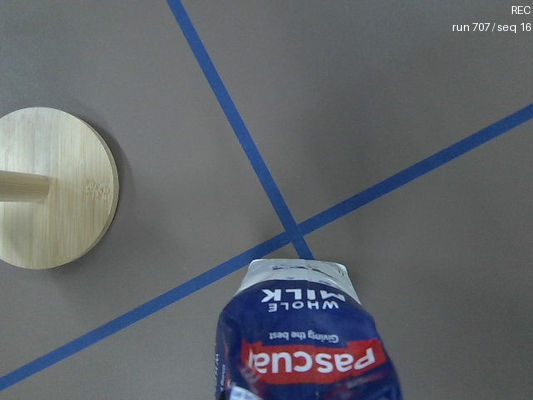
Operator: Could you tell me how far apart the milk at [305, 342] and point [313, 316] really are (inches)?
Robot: Approximately 0.6 inches.
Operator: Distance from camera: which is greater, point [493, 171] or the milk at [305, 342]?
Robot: That would be point [493, 171].
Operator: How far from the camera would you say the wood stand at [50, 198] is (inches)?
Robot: Close to 11.9 inches.
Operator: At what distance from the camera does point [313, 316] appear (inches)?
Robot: Roughly 6.5 inches from the viewpoint.
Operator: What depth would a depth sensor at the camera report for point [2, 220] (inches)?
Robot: 12.0 inches.
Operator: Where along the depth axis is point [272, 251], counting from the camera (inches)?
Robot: It's 12.0 inches away.
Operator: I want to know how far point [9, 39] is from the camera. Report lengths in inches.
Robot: It's about 12.6 inches away.
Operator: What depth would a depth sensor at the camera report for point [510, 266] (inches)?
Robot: It's about 11.5 inches away.
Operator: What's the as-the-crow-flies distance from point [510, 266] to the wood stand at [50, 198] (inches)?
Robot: Somewhere around 14.0 inches.
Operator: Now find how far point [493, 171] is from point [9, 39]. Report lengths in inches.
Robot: Roughly 15.8 inches.
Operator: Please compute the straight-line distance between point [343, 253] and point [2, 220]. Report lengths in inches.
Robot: roughly 10.6 inches
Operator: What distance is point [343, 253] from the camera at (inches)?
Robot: Its depth is about 11.8 inches.
